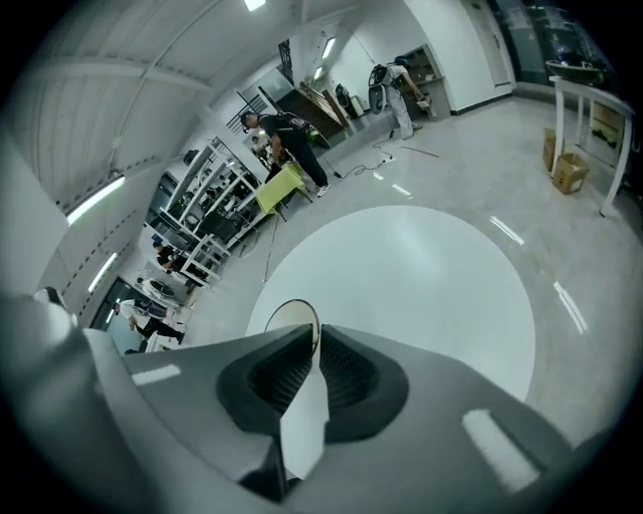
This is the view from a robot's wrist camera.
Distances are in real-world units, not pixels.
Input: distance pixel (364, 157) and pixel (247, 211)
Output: roughly 2.82 m
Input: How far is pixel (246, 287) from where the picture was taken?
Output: roughly 2.13 m
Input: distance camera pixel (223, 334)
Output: roughly 1.85 m
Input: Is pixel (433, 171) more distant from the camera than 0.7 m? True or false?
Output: true
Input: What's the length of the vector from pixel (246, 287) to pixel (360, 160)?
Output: roughly 2.83 m
